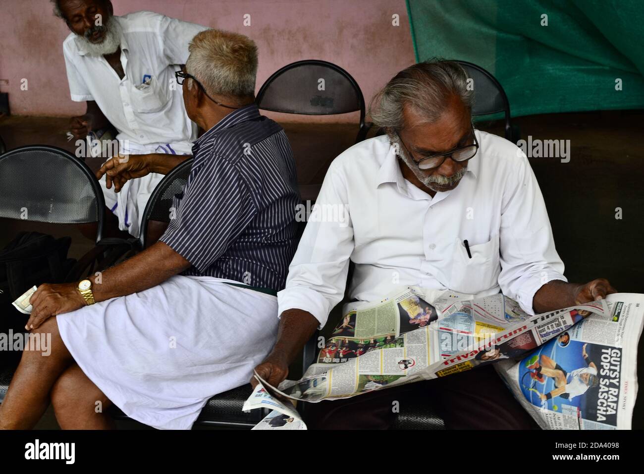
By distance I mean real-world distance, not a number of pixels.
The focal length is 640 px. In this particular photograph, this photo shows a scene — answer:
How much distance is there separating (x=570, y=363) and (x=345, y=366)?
0.54m

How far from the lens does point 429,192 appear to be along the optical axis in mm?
1918

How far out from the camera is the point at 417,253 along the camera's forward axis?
1.95 meters

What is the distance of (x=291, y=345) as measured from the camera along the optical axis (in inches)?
68.1

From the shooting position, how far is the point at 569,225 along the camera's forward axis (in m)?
4.07

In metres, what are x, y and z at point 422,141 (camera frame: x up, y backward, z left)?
(0.26, -1.74, -0.27)

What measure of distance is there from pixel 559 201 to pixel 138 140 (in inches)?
110

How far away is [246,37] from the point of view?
7.41 feet

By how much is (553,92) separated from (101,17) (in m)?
2.54

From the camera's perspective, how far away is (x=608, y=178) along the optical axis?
188 inches

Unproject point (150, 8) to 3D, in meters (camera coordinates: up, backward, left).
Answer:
(2.35, -6.60, 1.76)

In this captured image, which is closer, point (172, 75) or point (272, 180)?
point (272, 180)

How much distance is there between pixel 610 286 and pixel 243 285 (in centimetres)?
105

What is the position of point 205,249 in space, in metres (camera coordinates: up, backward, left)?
(-0.04, -1.91, 0.35)

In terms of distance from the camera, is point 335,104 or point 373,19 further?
point 373,19

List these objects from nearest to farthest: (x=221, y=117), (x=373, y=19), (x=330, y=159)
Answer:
1. (x=221, y=117)
2. (x=330, y=159)
3. (x=373, y=19)

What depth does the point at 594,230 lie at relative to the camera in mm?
3996

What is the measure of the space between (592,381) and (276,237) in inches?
39.9

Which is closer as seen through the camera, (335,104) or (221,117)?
(221,117)

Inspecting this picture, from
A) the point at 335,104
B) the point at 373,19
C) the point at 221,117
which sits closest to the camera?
the point at 221,117

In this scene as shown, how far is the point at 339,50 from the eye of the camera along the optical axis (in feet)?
21.1

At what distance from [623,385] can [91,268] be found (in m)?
1.78

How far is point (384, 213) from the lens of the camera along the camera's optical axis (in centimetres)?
194
